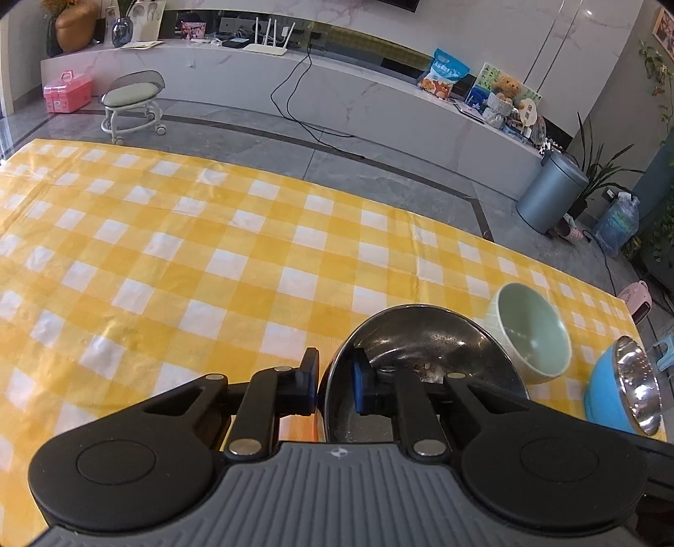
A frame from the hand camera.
**For the log: distance between the spot at [421, 198] and the spot at [306, 110], in centimeters?**
68.4cm.

**the spot at [306, 110] vs the spot at [311, 255], which is further away**
The spot at [306, 110].

**What's the camera depth reading for the spot at [338, 107], in centimeters?**
130.1cm.

**Report the depth value at the spot at [232, 367]. (Unit: centimeters)**
20.3cm.

**Find the distance between the spot at [338, 107] and the spot at [220, 149]. (Unit: centimeters)**
58.8cm.

